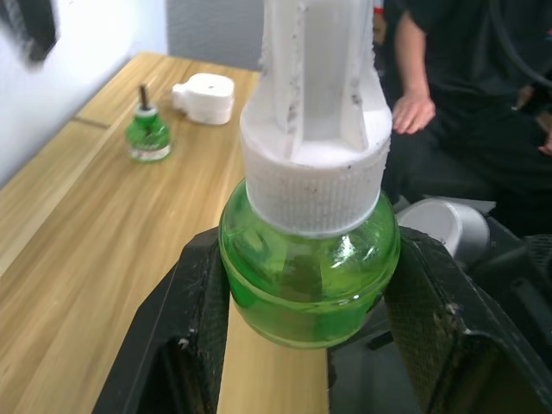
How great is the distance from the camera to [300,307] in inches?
2.65

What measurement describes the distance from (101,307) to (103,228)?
0.244 feet

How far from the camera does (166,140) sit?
35.8 centimetres

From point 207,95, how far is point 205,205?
143 mm

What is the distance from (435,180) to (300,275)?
915 millimetres

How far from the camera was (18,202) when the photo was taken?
0.291 meters

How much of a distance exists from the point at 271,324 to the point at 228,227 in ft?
0.077

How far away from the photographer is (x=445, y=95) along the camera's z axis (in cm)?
90.5

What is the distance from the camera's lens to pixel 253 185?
0.061 m

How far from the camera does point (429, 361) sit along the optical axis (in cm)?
6.5

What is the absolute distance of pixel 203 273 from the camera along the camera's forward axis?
2.68 inches

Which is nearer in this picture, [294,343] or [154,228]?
[294,343]

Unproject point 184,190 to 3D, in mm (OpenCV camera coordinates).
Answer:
(-91, -15, 334)

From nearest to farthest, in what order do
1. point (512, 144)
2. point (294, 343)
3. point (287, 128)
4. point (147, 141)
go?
point (287, 128) < point (294, 343) < point (147, 141) < point (512, 144)

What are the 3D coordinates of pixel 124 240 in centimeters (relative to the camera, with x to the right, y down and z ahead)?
(-12.7, 2.9, 28.2)

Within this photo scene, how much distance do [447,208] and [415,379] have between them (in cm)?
27.4

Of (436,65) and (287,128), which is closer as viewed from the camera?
(287,128)

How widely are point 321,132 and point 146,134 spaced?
0.330 meters

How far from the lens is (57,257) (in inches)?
10.22

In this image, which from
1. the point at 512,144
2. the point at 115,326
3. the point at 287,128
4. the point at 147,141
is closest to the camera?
the point at 287,128

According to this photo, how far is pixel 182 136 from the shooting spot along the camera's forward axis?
0.392 metres

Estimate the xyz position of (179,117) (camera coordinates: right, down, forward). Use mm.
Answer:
(-119, -108, 416)

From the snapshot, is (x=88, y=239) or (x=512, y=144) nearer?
(x=88, y=239)
